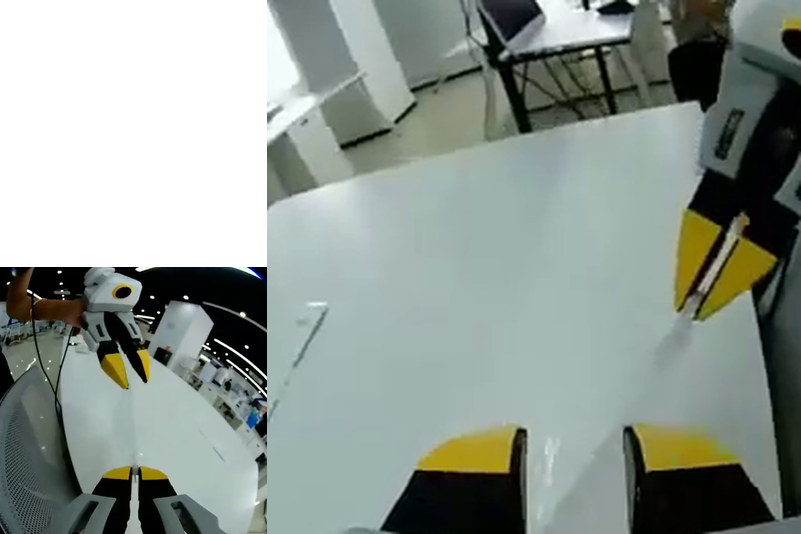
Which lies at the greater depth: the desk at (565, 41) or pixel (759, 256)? desk at (565, 41)
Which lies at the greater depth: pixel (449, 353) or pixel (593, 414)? pixel (449, 353)
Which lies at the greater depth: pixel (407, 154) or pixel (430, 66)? pixel (430, 66)
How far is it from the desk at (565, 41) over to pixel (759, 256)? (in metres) 0.744
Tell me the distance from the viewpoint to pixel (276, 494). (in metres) 0.385
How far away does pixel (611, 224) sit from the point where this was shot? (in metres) 0.536
